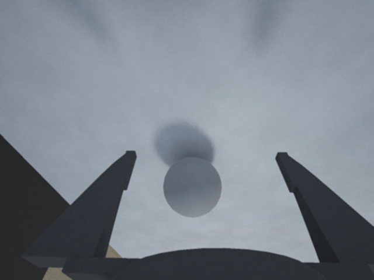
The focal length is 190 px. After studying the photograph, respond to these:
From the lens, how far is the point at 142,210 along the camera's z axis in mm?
332

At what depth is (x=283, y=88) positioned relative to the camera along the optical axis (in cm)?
17.6

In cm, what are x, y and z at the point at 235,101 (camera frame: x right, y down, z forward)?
(4.7, -3.7, 18.7)

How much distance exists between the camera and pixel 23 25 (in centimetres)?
15.3

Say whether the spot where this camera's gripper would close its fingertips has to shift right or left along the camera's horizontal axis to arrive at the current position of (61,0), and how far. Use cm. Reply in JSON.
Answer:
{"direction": "left", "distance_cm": 10.4}

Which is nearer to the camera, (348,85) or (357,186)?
(348,85)

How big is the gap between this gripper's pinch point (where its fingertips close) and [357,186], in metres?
0.251

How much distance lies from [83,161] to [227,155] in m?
0.186

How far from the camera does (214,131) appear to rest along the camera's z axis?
0.212 metres

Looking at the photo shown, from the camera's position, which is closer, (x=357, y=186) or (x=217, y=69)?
(x=217, y=69)

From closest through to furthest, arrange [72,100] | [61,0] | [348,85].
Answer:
[61,0], [348,85], [72,100]

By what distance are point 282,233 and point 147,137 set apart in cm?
31.4

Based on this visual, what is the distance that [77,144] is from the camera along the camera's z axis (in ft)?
0.774

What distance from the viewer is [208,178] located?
0.647 ft

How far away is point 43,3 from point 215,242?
0.433 m

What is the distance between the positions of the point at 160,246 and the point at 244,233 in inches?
7.36

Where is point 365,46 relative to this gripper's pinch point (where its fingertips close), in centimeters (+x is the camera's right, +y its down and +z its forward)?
(12.5, -8.3, 0.9)

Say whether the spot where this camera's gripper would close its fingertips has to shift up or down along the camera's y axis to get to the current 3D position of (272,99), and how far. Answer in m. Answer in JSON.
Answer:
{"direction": "up", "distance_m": 0.049}

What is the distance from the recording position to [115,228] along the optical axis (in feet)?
1.250

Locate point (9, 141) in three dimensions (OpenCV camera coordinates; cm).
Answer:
(-21.7, 0.2, 23.9)

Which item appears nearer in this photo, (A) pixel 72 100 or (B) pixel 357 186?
(A) pixel 72 100

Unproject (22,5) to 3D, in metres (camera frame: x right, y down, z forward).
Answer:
(-0.122, -0.100, 0.144)

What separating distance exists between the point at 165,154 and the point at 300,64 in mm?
165

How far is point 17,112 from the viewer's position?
0.687 ft

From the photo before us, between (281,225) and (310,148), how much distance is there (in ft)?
0.600

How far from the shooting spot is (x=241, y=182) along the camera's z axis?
0.877 ft

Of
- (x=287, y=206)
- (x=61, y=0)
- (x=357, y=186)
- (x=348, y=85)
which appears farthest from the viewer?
(x=287, y=206)
